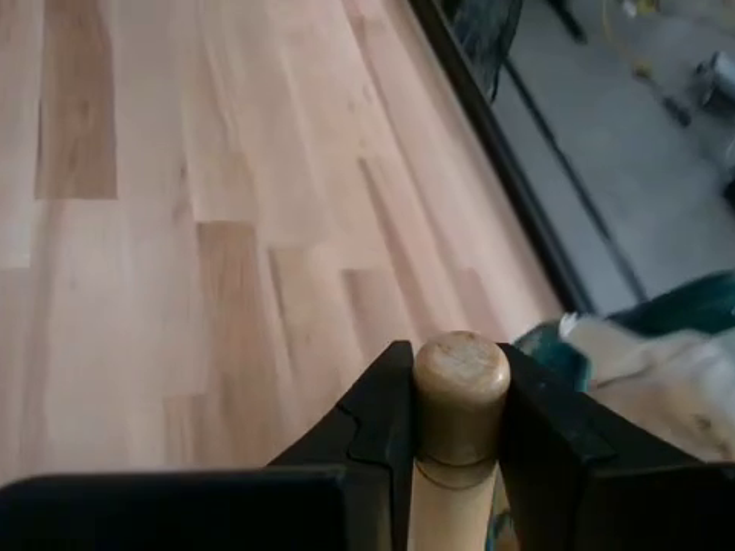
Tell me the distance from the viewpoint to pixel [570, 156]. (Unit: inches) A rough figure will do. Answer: Around 84 inches.
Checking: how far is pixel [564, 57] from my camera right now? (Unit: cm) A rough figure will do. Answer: Around 264 centimeters.
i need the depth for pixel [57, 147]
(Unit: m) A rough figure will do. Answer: Around 0.34 meters.
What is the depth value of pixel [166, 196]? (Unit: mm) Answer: Around 344 millimeters.
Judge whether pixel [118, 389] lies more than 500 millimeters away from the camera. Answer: Nope.
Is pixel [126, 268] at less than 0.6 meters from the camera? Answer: Yep.
